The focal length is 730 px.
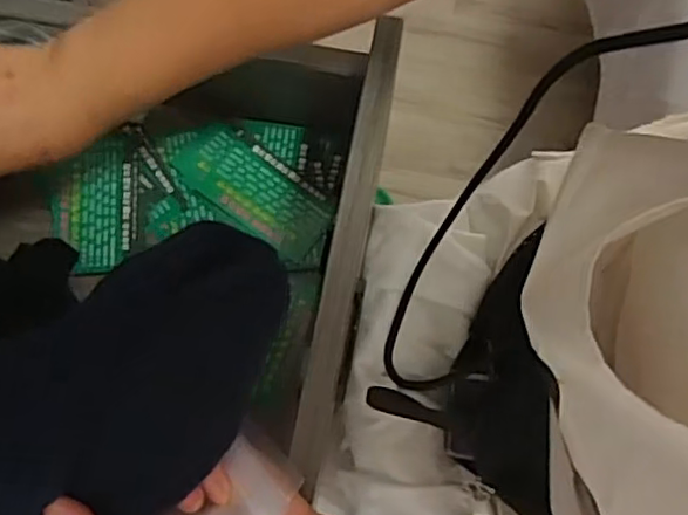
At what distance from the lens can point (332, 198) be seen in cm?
51.1

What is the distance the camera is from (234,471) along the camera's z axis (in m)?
0.323

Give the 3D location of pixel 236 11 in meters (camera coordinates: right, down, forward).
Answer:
(-0.053, -0.121, 0.358)

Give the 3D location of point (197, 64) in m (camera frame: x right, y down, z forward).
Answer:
(-0.076, -0.100, 0.378)

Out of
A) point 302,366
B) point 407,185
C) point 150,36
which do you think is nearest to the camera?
point 150,36

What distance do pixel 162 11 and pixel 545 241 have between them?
0.215 metres

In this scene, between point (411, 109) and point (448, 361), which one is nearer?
point (448, 361)

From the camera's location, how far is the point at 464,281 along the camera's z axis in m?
0.496

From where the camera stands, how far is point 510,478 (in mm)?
431

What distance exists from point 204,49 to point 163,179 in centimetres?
16.5

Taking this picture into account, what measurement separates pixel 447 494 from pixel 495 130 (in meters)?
0.830

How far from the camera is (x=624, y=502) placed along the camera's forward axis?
10.62 inches

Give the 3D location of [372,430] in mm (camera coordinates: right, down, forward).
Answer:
(18, 113, 476)

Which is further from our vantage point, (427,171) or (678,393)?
(427,171)

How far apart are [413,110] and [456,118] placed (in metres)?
0.072

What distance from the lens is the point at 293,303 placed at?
0.499 meters

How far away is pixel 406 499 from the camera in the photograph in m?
0.461

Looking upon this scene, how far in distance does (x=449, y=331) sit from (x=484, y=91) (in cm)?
76.8

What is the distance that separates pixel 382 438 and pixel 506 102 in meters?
0.832

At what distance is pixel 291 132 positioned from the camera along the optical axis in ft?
1.722

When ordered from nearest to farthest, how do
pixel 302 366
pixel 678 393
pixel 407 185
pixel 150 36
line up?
1. pixel 678 393
2. pixel 150 36
3. pixel 302 366
4. pixel 407 185

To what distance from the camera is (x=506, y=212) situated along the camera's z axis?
54.8cm
